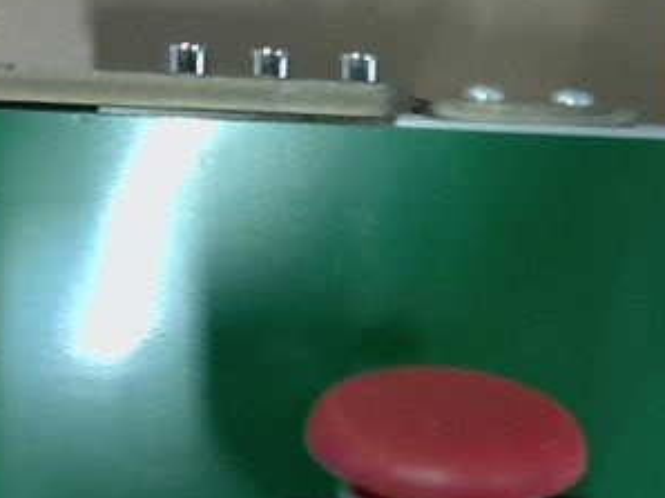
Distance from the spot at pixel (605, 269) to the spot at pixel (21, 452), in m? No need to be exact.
approx. 0.10 meters
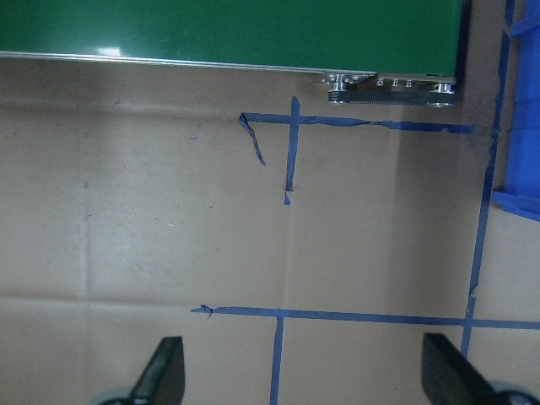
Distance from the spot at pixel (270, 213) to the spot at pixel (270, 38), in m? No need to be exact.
approx. 0.20 meters
